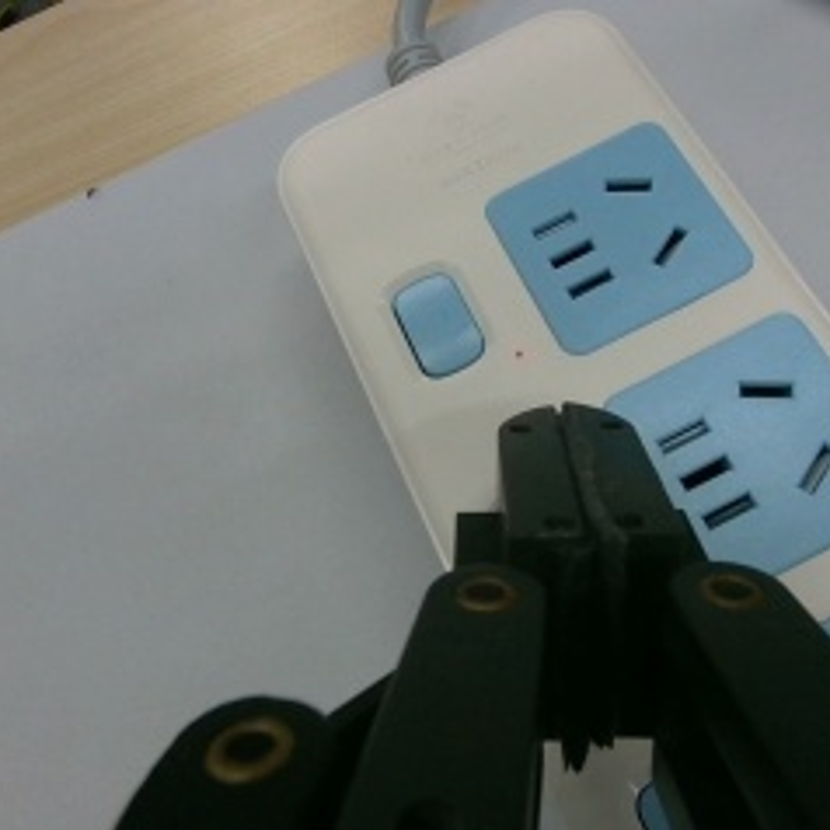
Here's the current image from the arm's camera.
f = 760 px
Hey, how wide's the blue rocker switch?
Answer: 0.4 inches
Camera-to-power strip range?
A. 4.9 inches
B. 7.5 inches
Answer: A
